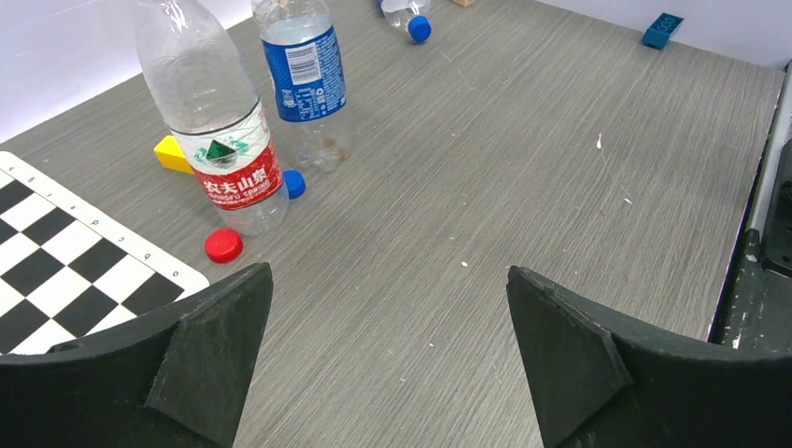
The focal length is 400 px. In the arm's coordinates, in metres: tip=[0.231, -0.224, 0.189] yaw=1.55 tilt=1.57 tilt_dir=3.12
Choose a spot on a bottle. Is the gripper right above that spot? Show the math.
Bottle: at (202, 88)
Spot straight below the gripper: (398, 410)
Offset right in the image ≈ -0.119 m
Offset up in the image ≈ 0.150 m
Image right, in the arm's axes = (cos(yaw), sin(yaw)) = (cos(1.55), sin(1.55)) = (0.021, 1.000)
Image up, in the arm's axes = (-sin(yaw), cos(yaw)) = (-1.000, 0.021)
Move = offset right × image right + offset up × image up = -0.119 × (0.021, 1.000) + 0.150 × (-1.000, 0.021) = (-0.152, -0.116) m
Goal = tip + move = (0.231, -0.224) + (-0.152, -0.116) = (0.079, -0.340) m
Length of the move = √((-0.152)² + (-0.116)²) = 0.191 m
Lined up (within 0.02 m)? 0.191 ≥ 0.02, so no
